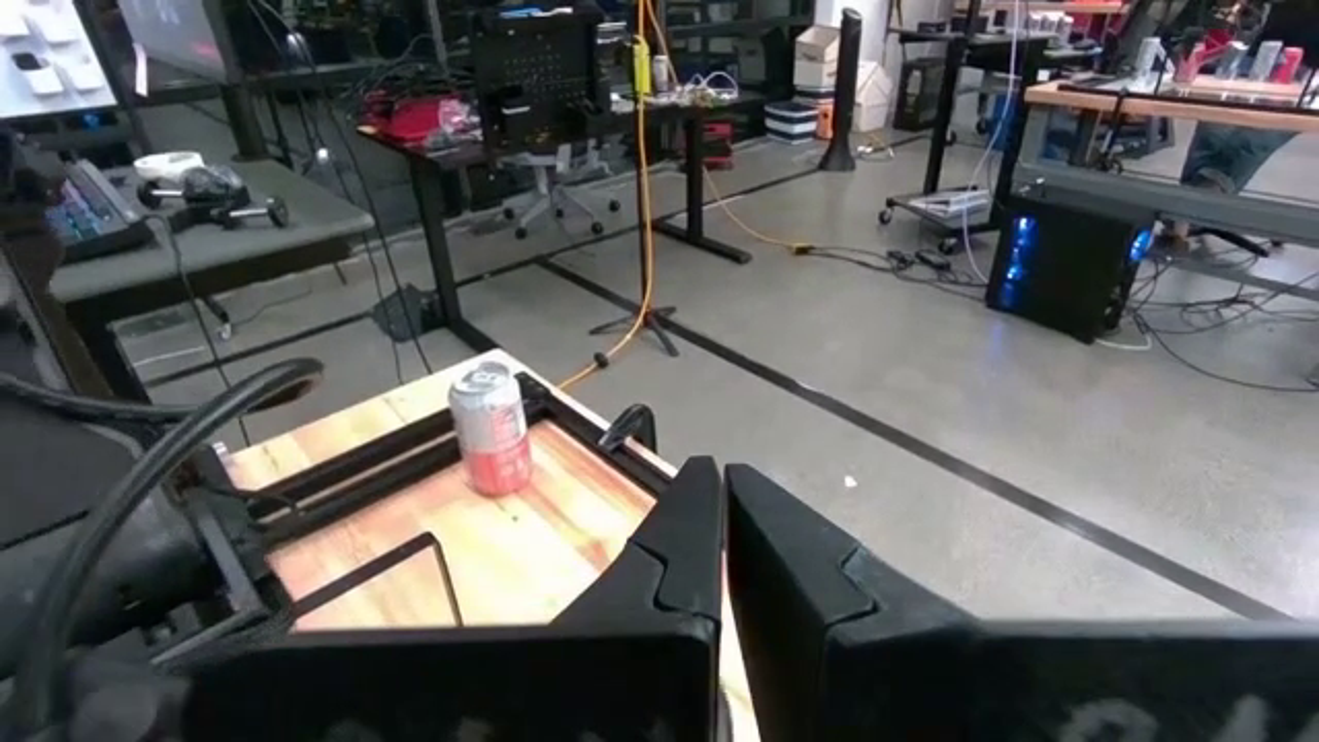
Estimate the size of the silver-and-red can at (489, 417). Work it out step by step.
True size ~ 12.7 cm
Endpoints: (478, 368), (506, 493)
Apparent size = sqrt((506 - 478)**2 + (493 - 368)**2) = 128 px
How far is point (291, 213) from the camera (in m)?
0.983
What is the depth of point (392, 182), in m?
3.370
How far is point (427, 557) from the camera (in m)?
0.594
